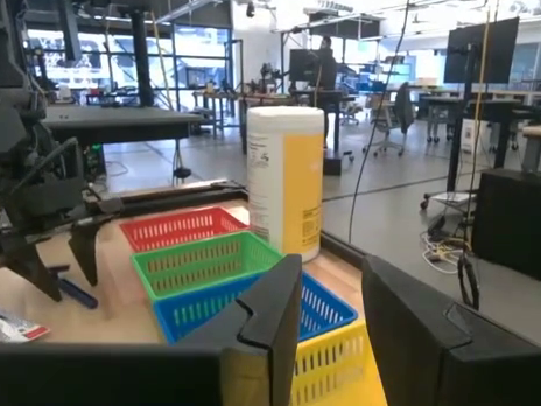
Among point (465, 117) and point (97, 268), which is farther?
point (465, 117)

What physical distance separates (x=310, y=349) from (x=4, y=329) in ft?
0.999

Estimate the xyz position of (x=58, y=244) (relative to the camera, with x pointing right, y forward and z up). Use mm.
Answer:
(-328, 619, -65)

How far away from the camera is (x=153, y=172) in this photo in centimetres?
353.3

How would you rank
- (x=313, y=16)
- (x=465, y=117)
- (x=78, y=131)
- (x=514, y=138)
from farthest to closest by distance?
(x=313, y=16)
(x=514, y=138)
(x=465, y=117)
(x=78, y=131)

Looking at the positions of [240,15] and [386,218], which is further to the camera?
[240,15]

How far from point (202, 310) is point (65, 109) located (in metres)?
1.097

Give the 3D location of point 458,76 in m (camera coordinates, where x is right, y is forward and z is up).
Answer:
(1.396, 2.678, 0.936)

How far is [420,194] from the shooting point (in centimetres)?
354.9

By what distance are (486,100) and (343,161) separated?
231.7 centimetres

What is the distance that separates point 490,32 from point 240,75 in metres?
3.193

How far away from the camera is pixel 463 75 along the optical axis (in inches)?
102.06

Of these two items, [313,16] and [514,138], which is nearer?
[514,138]

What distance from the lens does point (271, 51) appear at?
506.6cm

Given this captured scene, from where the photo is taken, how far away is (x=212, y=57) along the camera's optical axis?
4897 millimetres

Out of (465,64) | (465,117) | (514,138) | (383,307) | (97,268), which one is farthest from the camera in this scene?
(514,138)

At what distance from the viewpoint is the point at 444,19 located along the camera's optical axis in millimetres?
4438

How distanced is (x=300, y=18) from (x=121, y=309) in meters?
5.181

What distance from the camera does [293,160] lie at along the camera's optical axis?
0.492 metres

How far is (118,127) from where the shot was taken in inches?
41.00

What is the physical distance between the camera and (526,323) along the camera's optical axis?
1.618 m

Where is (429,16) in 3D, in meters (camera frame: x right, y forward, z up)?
(1.987, 4.537, 2.318)

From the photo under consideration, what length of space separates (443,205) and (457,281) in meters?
1.196
